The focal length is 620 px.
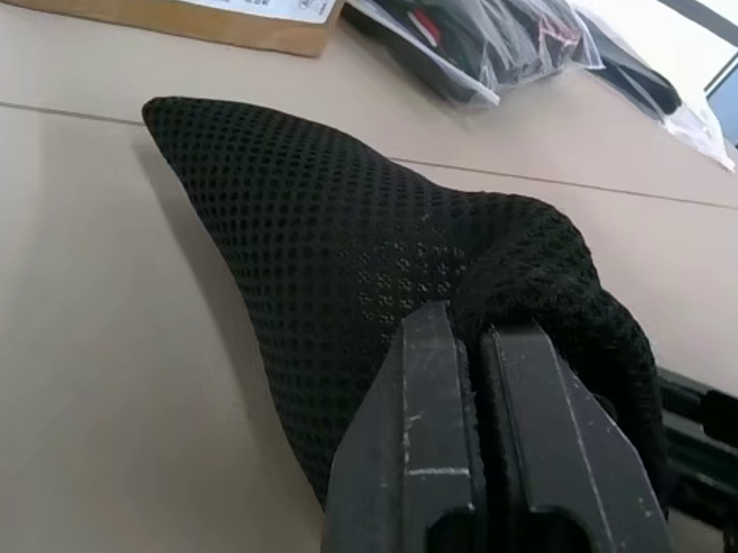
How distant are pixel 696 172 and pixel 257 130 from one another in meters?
0.426

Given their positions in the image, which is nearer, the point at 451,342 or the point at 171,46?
the point at 451,342

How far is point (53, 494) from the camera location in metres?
0.115

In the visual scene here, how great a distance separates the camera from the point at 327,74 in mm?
286

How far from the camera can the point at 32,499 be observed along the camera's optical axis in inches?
4.47

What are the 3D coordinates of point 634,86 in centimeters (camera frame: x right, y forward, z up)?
(22.5, 50.9, 16.2)

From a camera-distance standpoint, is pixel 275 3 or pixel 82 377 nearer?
pixel 82 377

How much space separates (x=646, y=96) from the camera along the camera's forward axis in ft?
1.691

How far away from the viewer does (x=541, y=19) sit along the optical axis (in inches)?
14.27

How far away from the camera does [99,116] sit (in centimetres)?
19.3

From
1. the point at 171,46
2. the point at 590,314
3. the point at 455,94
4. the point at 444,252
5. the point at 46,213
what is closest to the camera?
the point at 590,314

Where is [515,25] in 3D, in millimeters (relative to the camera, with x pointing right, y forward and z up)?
(82, 339, 141)

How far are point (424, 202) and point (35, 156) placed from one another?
0.357ft

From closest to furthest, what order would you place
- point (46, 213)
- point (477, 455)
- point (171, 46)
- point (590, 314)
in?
1. point (477, 455)
2. point (590, 314)
3. point (46, 213)
4. point (171, 46)

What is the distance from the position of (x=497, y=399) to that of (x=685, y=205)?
1.290 feet

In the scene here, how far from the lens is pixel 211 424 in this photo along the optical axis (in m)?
0.139

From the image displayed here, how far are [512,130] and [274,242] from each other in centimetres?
23.6

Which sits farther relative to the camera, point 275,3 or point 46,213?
point 275,3

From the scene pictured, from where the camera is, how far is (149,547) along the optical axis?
0.115 metres

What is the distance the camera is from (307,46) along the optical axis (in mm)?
281

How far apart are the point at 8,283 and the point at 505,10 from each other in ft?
0.959

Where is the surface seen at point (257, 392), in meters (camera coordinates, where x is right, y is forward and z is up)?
(-0.027, 0.151, -0.028)

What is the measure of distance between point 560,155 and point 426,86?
0.289ft
